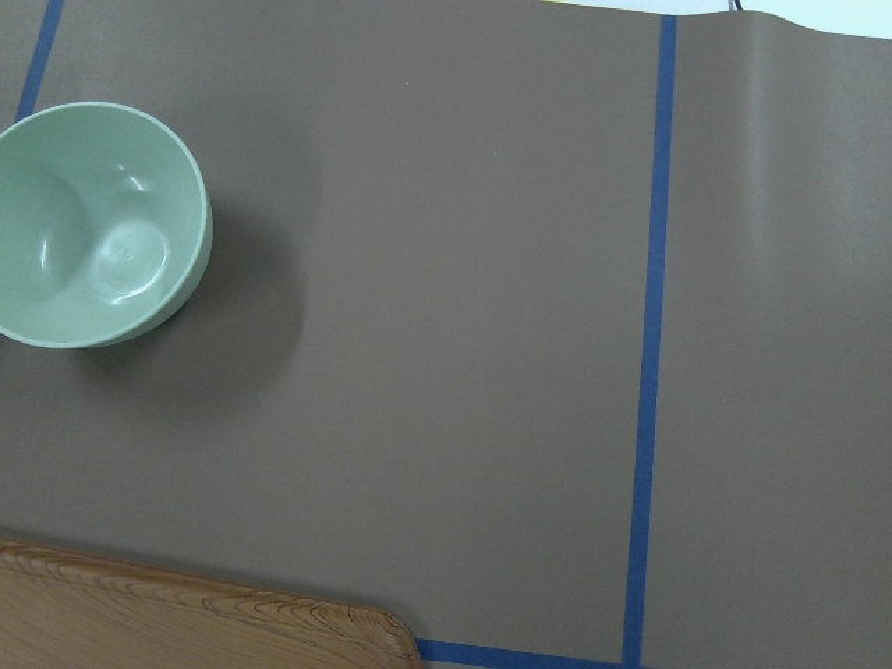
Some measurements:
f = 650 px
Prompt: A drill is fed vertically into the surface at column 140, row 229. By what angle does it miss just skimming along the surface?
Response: roughly 80°

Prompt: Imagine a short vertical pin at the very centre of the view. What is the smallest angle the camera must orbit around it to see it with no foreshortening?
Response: roughly 77°

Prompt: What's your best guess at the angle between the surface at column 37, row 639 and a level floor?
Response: roughly 1°

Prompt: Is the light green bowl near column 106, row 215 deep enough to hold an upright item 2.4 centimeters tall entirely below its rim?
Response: yep

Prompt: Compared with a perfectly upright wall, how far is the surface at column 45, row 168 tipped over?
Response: roughly 32°

